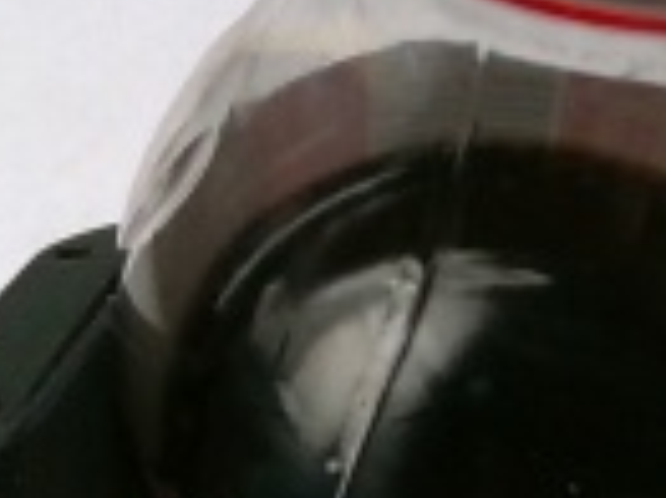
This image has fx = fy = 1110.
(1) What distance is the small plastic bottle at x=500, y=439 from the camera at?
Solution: Approximately 67 mm.
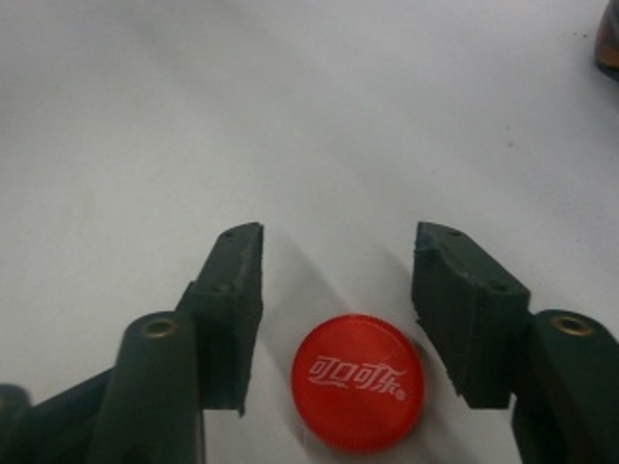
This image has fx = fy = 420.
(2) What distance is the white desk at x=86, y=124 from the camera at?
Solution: Approximately 153 mm.
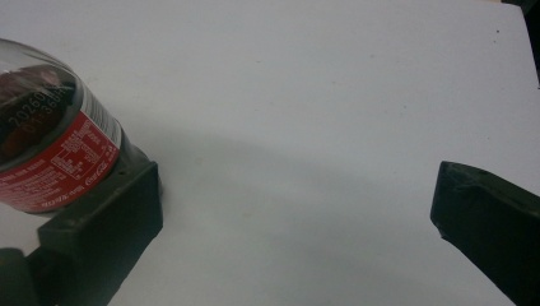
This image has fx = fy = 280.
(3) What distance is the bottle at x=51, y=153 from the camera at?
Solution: Approximately 109 mm.
